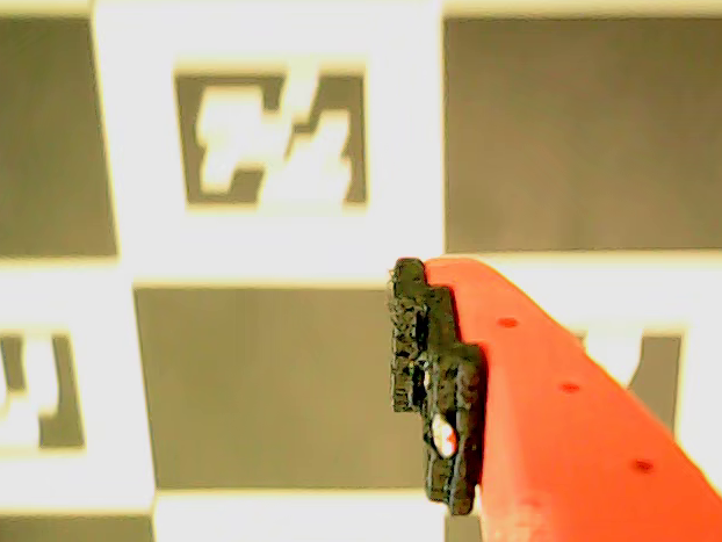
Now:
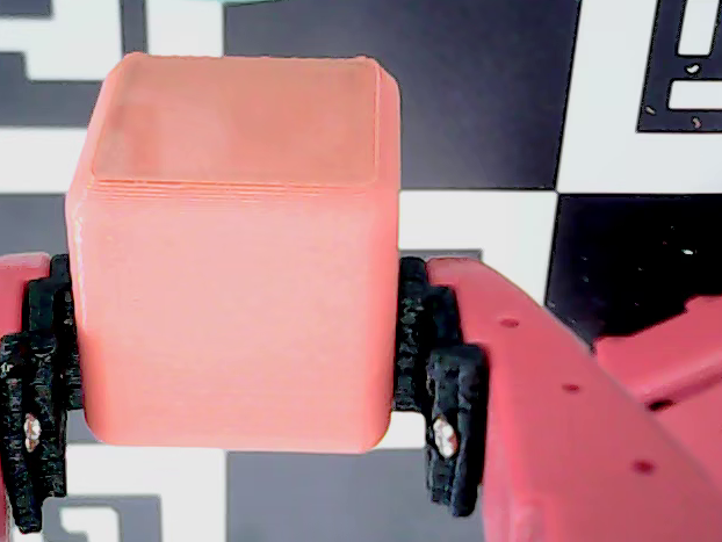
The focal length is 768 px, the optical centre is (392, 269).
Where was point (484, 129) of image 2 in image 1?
out of view
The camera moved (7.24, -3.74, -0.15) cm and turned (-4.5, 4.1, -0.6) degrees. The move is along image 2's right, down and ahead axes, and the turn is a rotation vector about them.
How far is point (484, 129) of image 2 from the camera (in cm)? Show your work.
Same point in image 1: out of view, so can't triangulate
Depth by eye ≈ 14.6 cm
